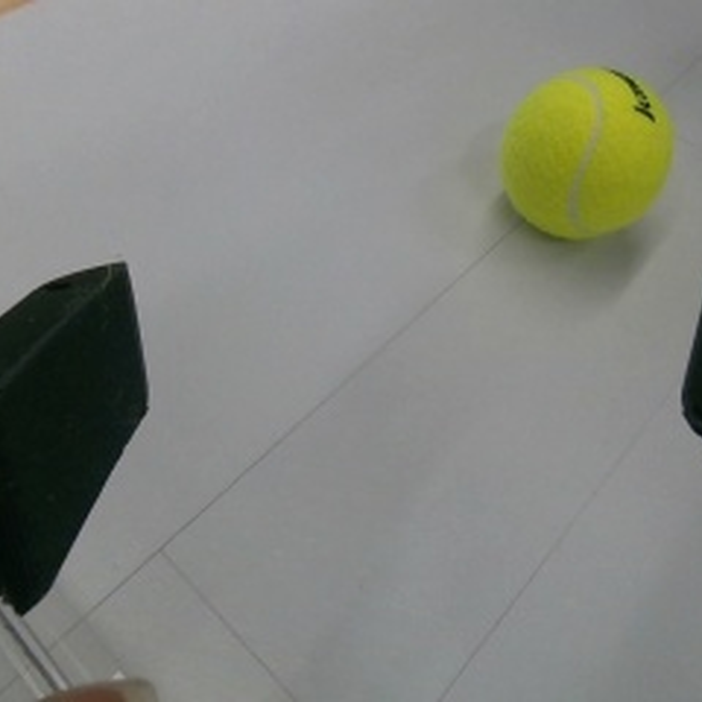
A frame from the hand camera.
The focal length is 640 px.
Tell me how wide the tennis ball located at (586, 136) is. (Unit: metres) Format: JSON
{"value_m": 0.061}
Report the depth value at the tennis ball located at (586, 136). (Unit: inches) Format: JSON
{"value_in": 9.0}
